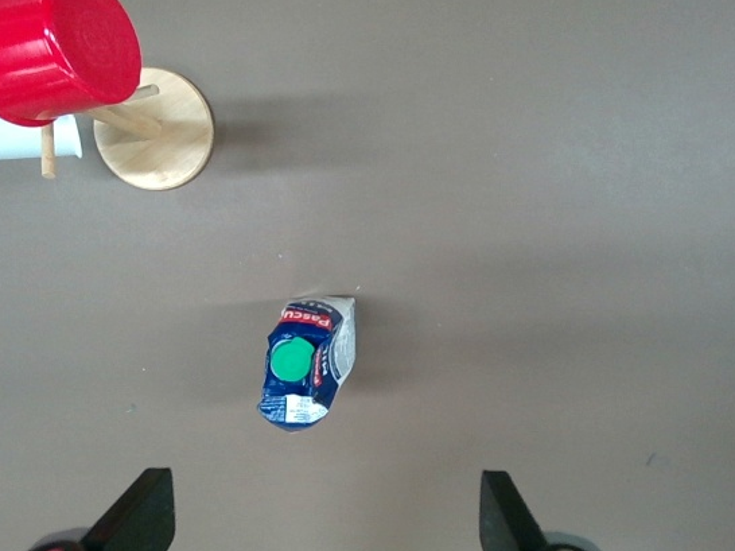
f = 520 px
**In the wrist image, what vertical offset does the green cap @ (294, 353) have from the end effector's pointing axis? Answer in a sentence.**
According to the wrist camera, the green cap @ (294, 353) sits relative to the claw's center line at 2mm up.

**tcp to the green cap @ (294, 353) along the approach axis, how far
Answer in a sentence.**
Along where the gripper points, the separation between its tips and the green cap @ (294, 353) is 247mm.

**Relative to the gripper, how far over to the left or right is the green cap @ (294, 353)? Answer in a sentence.**
The off-center distance of the green cap @ (294, 353) from the gripper centerline is 42mm to the left.

